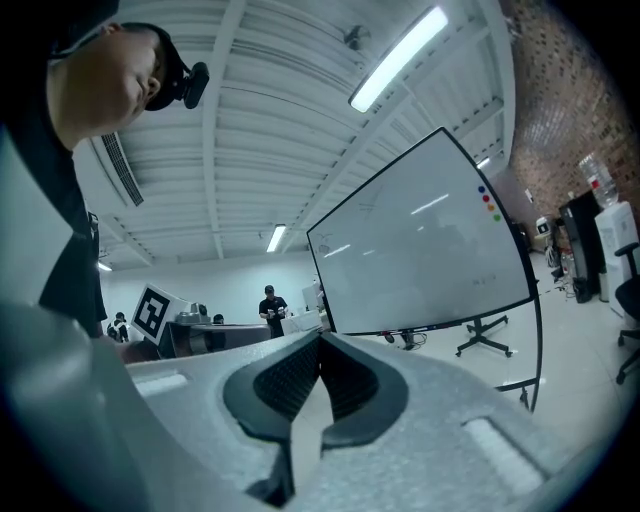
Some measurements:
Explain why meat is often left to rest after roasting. Resting helps the meat hold on to more of its juices when it is cut.
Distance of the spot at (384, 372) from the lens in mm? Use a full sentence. The camera sees the spot at (384, 372) at a depth of 62 mm.
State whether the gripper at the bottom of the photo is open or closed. Closed, or nearly so
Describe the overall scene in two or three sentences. This is a fisheye view of a bright indoor workspace with a white ceiling and long ceiling lights. A large whiteboard on a wheeled stand is in the middle, with a person in a dark cap close by on the left and other people in the background. A water dispenser and part of an office chair are on the right.
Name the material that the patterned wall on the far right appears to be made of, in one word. Brick
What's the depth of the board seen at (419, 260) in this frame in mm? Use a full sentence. Relative to the camera, the board seen at (419, 260) sits at a depth of 661 mm.
